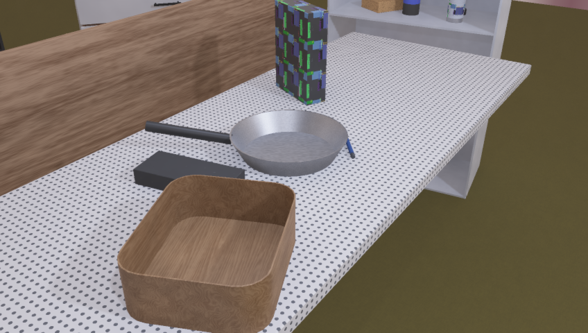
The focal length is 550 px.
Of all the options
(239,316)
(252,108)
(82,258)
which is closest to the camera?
(239,316)

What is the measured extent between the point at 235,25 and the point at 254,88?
366mm

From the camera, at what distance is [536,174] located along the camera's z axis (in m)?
2.26

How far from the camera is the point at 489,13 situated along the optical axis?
6.605ft

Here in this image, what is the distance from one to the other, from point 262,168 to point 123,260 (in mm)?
377

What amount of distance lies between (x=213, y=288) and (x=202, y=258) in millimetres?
170

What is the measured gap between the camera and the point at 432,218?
1985 mm

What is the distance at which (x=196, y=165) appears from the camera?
40.28 inches

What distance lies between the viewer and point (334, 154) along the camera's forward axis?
105.2 centimetres

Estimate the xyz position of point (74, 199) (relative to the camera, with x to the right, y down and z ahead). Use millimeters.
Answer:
(-392, 59, 981)

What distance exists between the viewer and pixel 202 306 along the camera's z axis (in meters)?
0.69

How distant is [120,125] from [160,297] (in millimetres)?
856

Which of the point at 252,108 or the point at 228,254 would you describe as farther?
the point at 252,108

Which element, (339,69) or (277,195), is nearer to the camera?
(277,195)

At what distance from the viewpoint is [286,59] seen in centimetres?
137.7

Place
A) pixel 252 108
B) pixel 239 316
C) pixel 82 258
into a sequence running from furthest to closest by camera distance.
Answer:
pixel 252 108
pixel 82 258
pixel 239 316

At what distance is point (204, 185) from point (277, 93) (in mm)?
574

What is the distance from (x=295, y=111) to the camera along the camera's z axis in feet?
3.98

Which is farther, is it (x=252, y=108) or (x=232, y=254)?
(x=252, y=108)

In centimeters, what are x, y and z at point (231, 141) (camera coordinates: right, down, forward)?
(-12.2, -5.0, 108.3)

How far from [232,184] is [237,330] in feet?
0.86

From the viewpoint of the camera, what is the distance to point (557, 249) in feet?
6.00

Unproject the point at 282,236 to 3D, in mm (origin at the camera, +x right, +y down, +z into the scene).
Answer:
(-16, 95, 751)
